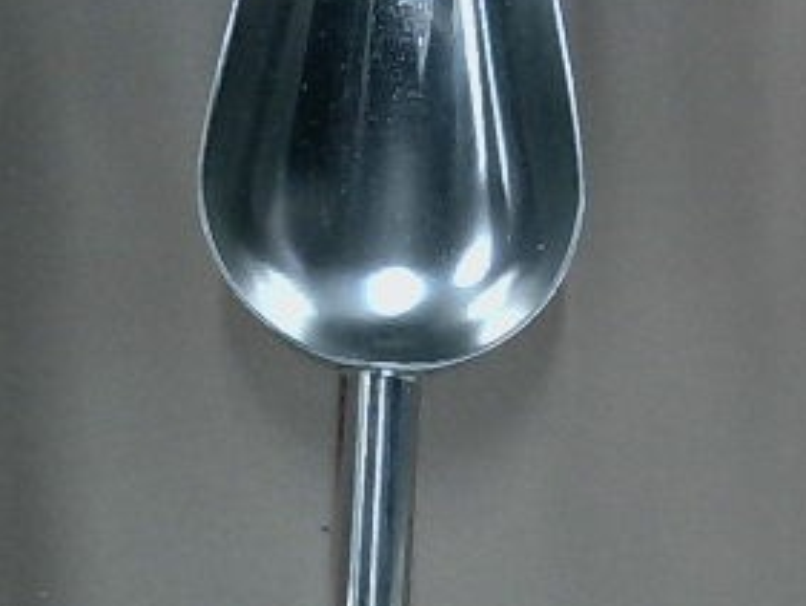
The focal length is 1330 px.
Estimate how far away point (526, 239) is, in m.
0.340
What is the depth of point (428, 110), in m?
0.340
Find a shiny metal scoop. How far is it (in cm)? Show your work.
Position in the image: (391, 122)
Opposite edges: (242, 303), (549, 303)
Size in pixels = 549 - 242 = 307 px
Actual size ≈ 7.7 cm
Depth = focal length * actual size / size in pixels = 1330 * 7.7 / 307 = 33.4 cm
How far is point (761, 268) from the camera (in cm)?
38.0
